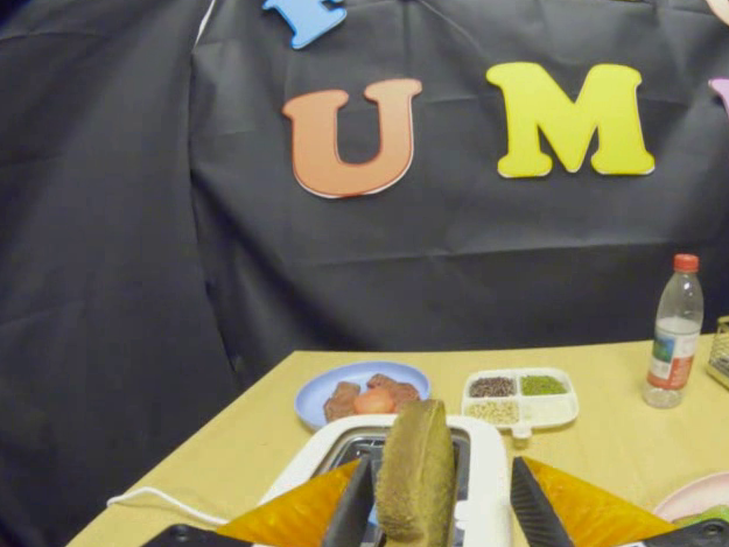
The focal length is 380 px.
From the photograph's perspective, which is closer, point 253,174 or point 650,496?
point 650,496

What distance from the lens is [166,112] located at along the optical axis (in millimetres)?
742

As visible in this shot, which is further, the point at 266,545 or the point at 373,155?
the point at 373,155

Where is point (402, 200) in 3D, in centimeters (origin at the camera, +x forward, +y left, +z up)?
(77.9, -7.6, 17.8)

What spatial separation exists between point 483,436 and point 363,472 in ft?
0.304

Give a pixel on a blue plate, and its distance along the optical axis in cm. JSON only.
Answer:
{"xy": [330, 383], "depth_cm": 60.0}

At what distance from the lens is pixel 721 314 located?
59.5cm

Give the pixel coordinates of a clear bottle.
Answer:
(674,332)

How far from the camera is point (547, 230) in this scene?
707 millimetres

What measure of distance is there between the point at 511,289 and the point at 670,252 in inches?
15.30

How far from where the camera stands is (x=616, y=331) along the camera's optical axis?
2.273ft

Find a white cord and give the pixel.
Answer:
[177,505]

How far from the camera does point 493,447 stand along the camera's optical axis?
0.172 metres

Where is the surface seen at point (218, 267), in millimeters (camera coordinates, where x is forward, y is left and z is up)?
(882, 365, 21)

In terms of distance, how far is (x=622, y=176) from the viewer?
638 millimetres

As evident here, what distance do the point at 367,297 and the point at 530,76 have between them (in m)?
0.677

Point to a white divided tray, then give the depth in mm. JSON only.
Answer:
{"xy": [520, 399], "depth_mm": 450}

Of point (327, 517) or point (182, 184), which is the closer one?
point (327, 517)

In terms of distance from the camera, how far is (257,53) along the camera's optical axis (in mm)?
786

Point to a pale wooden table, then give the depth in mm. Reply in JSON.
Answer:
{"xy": [628, 442], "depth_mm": 310}

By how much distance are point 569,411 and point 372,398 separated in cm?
27.1

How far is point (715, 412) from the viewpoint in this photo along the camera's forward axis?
0.956 feet
